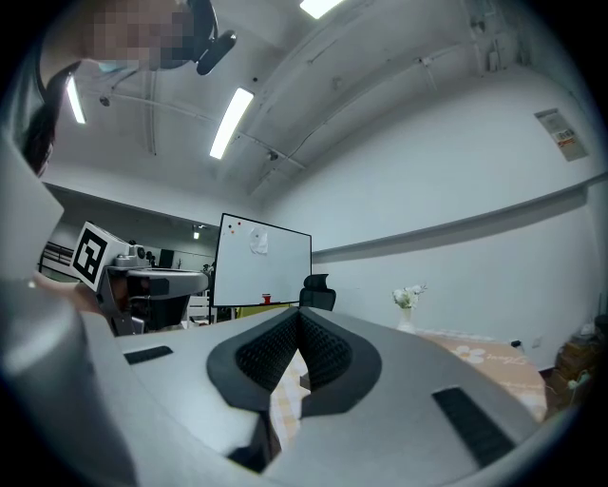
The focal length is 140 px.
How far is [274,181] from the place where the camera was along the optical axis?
2.966 metres

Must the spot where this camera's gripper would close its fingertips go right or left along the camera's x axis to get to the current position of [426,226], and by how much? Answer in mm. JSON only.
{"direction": "right", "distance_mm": 1067}

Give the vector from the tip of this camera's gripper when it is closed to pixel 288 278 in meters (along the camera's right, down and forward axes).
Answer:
(-0.155, 0.420, 1.568)

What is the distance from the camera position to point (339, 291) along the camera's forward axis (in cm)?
172.6

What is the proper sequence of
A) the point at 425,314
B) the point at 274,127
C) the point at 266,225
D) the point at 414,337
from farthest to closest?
the point at 274,127
the point at 266,225
the point at 425,314
the point at 414,337

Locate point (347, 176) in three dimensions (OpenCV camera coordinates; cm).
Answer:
(59.9, -82.3, 175.7)

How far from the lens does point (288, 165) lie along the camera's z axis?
2528 mm

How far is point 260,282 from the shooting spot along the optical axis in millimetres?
1441

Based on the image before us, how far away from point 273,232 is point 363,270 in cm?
113.4

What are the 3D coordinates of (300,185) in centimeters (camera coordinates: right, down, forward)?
(-2.1, -96.8, 253.3)

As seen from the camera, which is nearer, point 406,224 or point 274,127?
point 406,224

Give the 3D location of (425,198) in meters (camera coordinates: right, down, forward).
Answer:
(1.100, -0.361, 1.021)

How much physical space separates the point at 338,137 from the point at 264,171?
5.427 ft

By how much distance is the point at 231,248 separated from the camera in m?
1.313

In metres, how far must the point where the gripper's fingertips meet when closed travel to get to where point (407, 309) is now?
0.734

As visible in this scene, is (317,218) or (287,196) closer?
(317,218)

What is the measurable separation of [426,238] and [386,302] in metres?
0.743

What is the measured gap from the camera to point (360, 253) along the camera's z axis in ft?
5.268

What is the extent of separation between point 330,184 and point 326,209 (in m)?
0.398

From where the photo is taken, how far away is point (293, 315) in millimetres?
98

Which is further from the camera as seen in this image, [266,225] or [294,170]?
[294,170]

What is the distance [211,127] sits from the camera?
6.046ft

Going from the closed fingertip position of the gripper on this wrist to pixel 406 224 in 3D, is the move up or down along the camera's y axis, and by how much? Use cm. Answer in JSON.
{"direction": "up", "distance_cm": 17.9}

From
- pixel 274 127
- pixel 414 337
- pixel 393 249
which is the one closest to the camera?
pixel 414 337

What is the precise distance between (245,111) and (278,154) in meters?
0.946

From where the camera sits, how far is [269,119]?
1.793 metres

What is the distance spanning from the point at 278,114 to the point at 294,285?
2443 millimetres
